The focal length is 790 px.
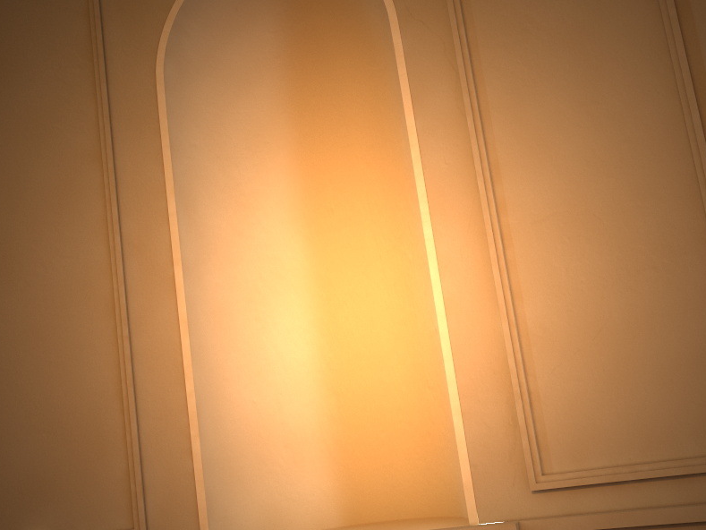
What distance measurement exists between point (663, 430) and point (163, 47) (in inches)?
89.3

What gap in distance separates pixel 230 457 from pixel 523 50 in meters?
1.78

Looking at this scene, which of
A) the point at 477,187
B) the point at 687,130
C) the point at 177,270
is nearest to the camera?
the point at 687,130

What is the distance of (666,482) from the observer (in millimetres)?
2244

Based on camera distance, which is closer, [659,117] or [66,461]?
[659,117]

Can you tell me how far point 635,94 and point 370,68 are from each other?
1.20m

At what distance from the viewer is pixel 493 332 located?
2.57m

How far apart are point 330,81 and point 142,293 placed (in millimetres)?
1226

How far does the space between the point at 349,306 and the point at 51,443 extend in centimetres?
123

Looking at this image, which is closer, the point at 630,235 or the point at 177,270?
the point at 630,235

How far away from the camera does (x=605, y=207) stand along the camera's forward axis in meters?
2.45

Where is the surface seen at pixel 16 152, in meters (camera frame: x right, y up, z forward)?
(-1.27, 0.42, 3.06)

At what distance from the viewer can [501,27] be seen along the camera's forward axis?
272 cm

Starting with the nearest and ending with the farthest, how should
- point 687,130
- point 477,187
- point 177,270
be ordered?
point 687,130 < point 477,187 < point 177,270

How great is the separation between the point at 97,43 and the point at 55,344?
117 cm

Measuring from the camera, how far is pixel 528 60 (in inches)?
104

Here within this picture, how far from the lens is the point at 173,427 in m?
2.81

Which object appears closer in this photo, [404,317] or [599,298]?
[599,298]

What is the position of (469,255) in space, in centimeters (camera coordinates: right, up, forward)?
(39, 3, 265)

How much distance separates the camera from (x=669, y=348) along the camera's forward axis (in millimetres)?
2289

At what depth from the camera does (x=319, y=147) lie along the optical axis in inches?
134

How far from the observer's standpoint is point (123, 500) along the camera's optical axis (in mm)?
2759

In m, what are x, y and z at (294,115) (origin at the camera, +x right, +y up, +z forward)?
(-0.25, 0.64, 3.46)
